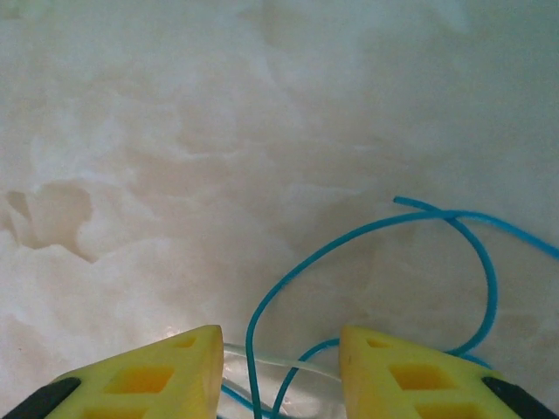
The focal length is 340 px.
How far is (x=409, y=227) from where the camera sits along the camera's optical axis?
0.09 meters

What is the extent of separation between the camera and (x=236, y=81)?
10.5 centimetres

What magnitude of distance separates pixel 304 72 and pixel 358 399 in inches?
3.39

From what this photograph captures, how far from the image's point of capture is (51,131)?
12.4cm

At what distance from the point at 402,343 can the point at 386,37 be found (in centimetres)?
7.9

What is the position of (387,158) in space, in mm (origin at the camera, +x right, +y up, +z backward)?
(30, 15, -94)

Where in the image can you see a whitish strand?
(236, 350)

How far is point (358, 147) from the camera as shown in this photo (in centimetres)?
9.6

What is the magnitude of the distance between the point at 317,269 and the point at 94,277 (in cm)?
7.9

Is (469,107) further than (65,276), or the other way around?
(65,276)

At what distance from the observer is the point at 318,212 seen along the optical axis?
0.10 m

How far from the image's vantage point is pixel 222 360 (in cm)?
9.2

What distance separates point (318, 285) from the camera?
100mm

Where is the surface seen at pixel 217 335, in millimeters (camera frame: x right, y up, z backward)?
(-16, -31, -86)

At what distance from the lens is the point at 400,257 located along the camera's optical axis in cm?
9.4

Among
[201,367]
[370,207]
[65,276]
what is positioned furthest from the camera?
[65,276]

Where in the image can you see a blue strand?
(349, 238)

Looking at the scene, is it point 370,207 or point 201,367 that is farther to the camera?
point 370,207

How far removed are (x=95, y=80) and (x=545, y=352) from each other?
0.16 meters
